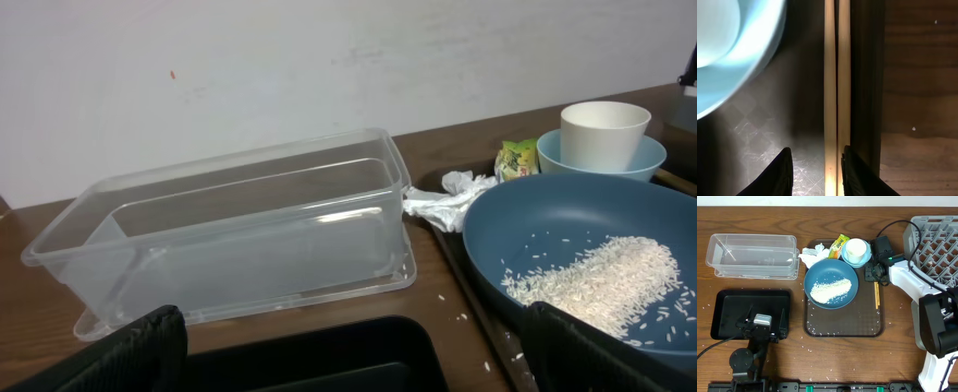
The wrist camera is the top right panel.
Operator: Please give distance of the wooden chopsticks at pixel [836, 82] from the light blue bowl at pixel [707, 82].
Robot: around 0.076 metres
Operator: How far away does the wooden chopsticks at pixel [836, 82] sit from the point where this was shot?
Robot: around 0.106 metres
Operator: Guess how far the spot at pixel [774, 152] is from the lens.
Robot: around 0.112 metres
Operator: Judging from the image, how far is the spot at pixel [847, 145] from the spot at pixel [774, 152]?
Robot: around 0.047 metres
Operator: Estimate the distance from the camera to the light blue bowl at pixel [707, 82].
Robot: around 0.098 metres
